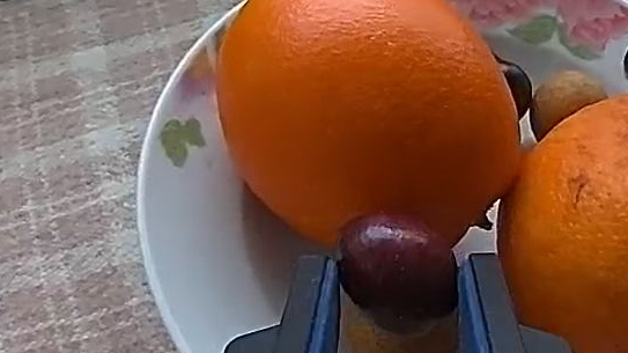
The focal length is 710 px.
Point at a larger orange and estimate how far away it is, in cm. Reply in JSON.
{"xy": [364, 93], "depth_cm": 14.3}
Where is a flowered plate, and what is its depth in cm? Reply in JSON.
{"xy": [179, 203], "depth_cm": 16.0}
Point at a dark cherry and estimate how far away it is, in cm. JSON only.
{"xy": [399, 265], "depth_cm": 11.9}
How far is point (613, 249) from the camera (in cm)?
13.4
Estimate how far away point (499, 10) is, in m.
0.234
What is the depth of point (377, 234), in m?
0.122
